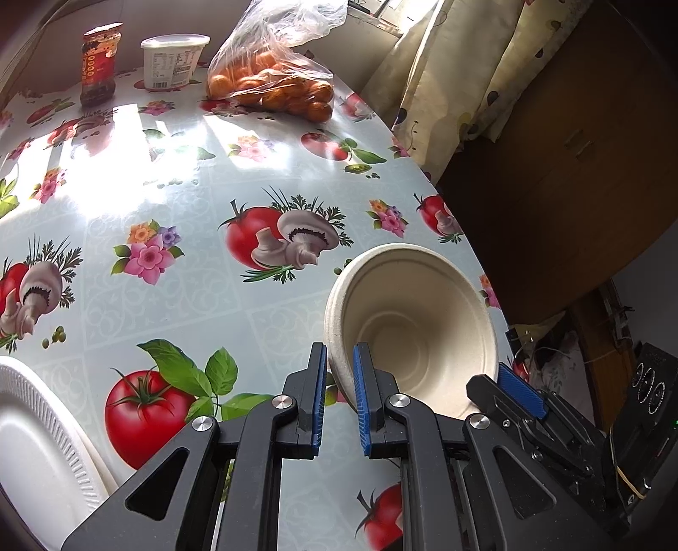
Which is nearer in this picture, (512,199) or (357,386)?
(357,386)

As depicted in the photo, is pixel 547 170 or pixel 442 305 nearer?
pixel 442 305

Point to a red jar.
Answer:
(97, 63)

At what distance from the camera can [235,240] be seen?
0.194m

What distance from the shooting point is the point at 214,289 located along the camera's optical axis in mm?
168

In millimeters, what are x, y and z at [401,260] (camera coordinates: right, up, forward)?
(44, 17, 176)

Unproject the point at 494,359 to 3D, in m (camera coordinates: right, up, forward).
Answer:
(0.112, -0.053, 0.156)

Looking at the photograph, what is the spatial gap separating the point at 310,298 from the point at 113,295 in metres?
0.150

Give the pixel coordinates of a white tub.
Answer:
[174,61]

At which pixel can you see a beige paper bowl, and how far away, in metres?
(407, 326), 0.194 metres

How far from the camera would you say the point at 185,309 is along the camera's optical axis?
152 mm

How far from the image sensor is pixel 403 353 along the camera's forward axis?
186mm

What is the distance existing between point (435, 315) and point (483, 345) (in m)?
0.045

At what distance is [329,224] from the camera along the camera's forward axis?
0.245m

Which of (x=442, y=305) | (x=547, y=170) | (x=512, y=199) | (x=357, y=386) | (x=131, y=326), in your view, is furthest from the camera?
(x=512, y=199)

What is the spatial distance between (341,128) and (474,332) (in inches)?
14.17

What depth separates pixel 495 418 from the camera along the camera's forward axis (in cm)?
12.0

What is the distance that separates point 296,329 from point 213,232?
10.1 centimetres

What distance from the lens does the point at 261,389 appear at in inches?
5.96

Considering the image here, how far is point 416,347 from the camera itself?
0.191 metres
